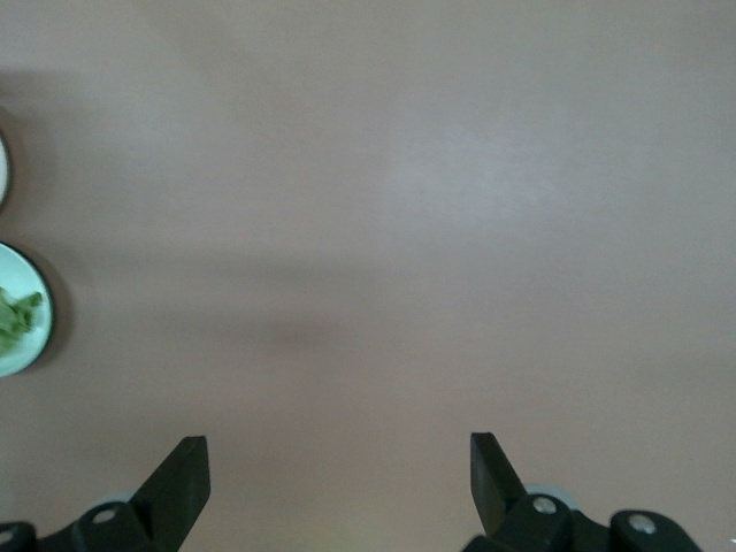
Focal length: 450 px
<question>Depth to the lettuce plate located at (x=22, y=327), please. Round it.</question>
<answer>About 62 cm.</answer>
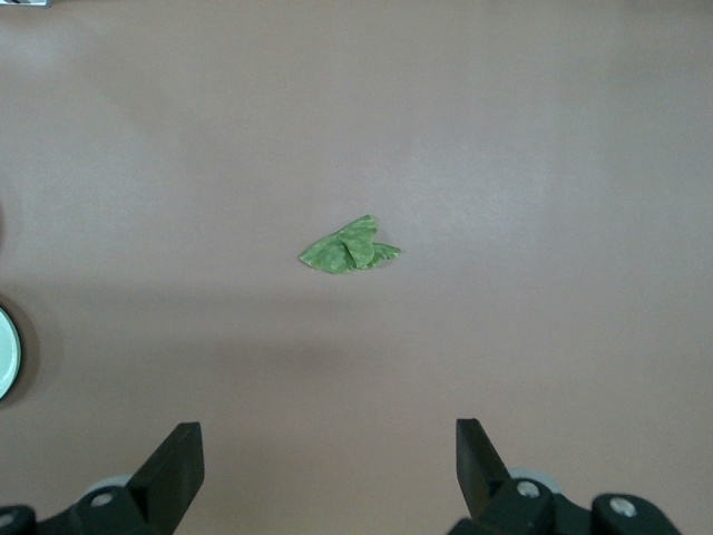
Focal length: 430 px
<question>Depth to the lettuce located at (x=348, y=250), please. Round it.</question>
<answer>About 64 cm.</answer>
